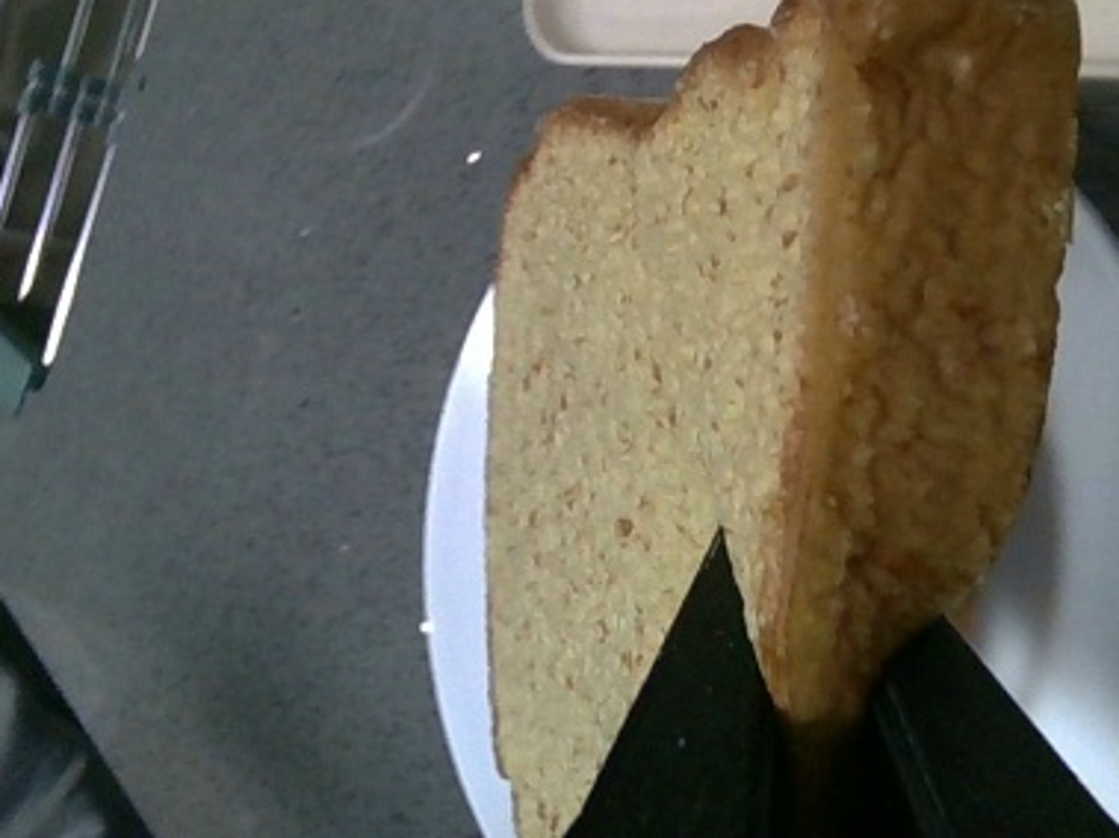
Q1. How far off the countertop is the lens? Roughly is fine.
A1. 25 centimetres

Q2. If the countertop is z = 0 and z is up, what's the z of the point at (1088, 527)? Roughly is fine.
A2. 2 centimetres

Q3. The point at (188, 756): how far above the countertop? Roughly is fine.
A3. 0 centimetres

